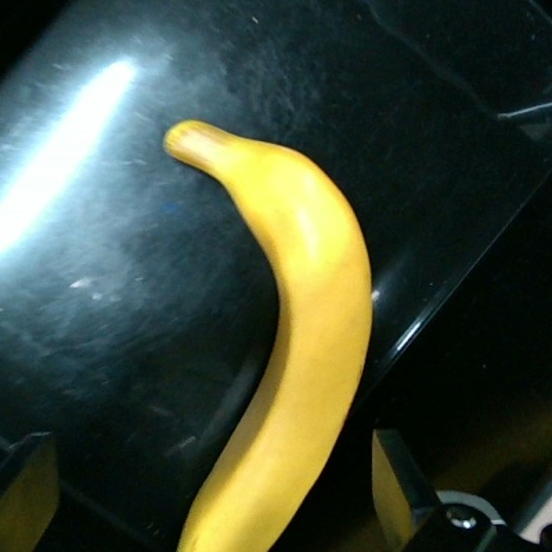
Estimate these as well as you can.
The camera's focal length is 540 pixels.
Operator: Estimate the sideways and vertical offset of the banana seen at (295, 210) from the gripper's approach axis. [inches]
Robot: Shift 1.0 in to the right and 2.8 in up.
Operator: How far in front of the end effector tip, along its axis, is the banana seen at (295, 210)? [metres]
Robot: Around 0.041 m forward.
